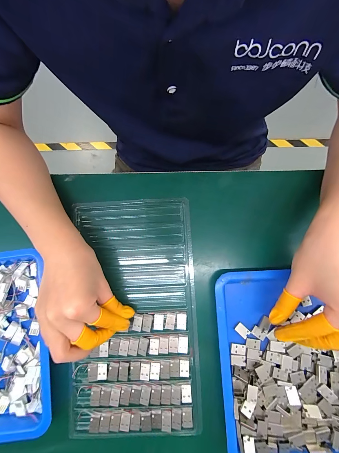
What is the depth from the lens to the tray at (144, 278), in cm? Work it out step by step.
Edge pixels: (130, 200), (136, 435)
Physical span across the view ~ 31.2 cm
Apparent span = sqrt((136 - 130)**2 + (435 - 200)**2) = 235 px
Focal length ~ 200 px
Depth = focal length * physical span / apparent span = 200 * 31.2 / 235 = 26.6 cm
